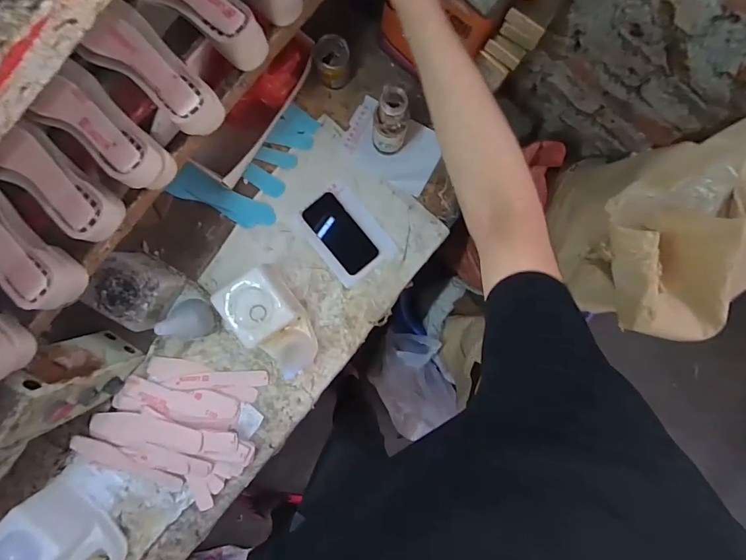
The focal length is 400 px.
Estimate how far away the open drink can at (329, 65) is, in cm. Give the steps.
Edge pixels: (331, 33), (331, 88)
Actual span across the line of sight ≈ 10.2 cm
Apparent span = 88 - 33 = 55 px
Depth = focal length × actual span / apparent span = 400 × 10.2 / 55 = 74.2 cm
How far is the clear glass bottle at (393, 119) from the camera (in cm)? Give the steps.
Edge pixels: (397, 86), (384, 154)
Actual span across the line of sight ≈ 12.2 cm
Apparent span = √((397 - 384)² + (154 - 86)²) = 69 px
Depth = focal length × actual span / apparent span = 400 × 12.2 / 69 = 70.7 cm
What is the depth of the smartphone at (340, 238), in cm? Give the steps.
Edge pixels: (314, 201), (367, 265)
Actual span across the line of sight ≈ 16.4 cm
Apparent span = √((367 - 314)² + (265 - 201)²) = 83 px
Depth = focal length × actual span / apparent span = 400 × 16.4 / 83 = 79.0 cm
